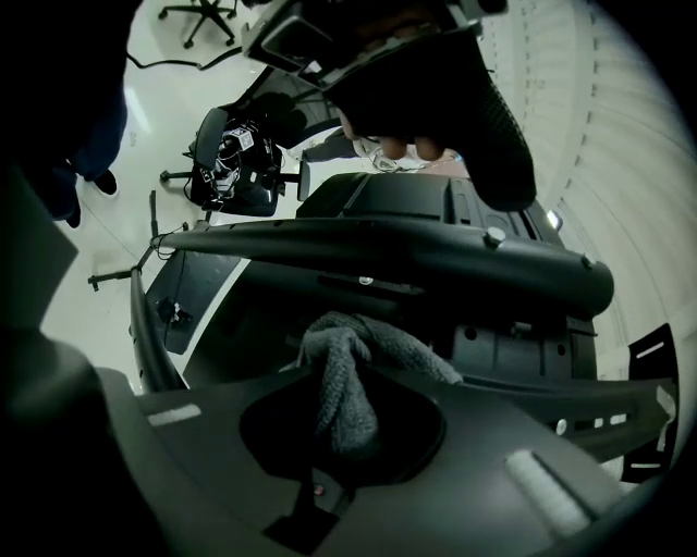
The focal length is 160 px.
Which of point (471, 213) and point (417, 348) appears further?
point (471, 213)

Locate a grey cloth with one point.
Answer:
(346, 363)

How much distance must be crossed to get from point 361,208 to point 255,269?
0.285 m

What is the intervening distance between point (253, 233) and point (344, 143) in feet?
5.123

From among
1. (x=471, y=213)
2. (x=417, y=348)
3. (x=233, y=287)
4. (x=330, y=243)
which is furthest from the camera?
(x=233, y=287)

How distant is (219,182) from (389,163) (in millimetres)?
1268

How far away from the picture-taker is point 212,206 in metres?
0.599

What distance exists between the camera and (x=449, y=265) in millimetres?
107

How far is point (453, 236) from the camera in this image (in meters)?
0.108

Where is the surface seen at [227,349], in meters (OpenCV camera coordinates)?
(-0.175, 0.106, 0.195)

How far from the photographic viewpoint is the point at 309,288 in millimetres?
228

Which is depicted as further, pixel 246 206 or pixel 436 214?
pixel 246 206

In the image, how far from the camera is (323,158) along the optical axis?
4.879 feet

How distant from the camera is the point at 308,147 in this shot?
5.137 feet

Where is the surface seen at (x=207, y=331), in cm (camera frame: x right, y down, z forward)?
(-23.8, 9.3, 22.1)

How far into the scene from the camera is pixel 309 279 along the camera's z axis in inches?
9.41

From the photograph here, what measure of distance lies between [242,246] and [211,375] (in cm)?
19.2

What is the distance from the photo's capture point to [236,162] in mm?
554
